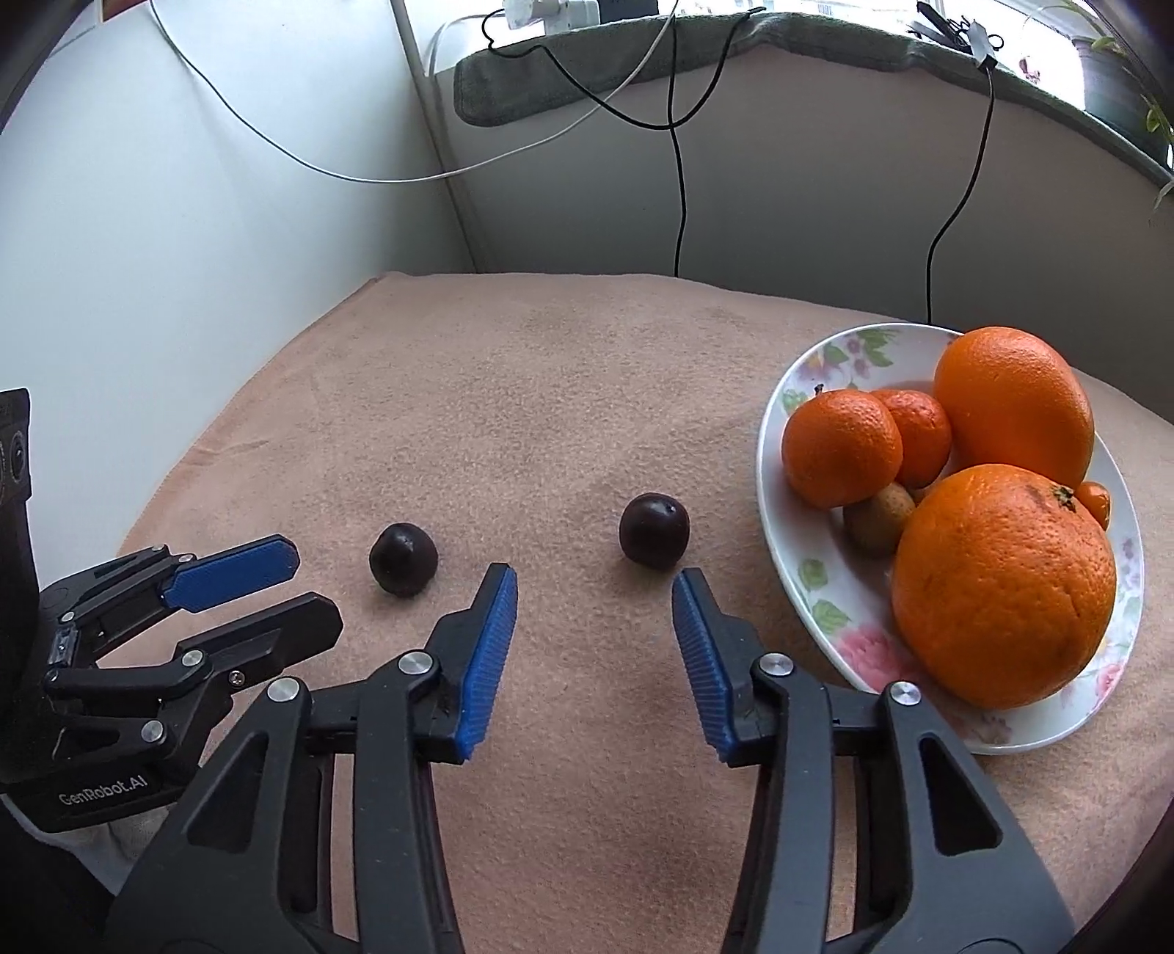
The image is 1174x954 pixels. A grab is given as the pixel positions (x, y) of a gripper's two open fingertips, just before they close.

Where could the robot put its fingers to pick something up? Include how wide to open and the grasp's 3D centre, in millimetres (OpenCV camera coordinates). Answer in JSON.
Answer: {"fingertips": [[591, 543], [720, 529]], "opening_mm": 45, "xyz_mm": [23, 25, 152]}

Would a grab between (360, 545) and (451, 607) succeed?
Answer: Yes

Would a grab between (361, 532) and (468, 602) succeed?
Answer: Yes

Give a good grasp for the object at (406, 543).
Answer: [[373, 529], [453, 600]]

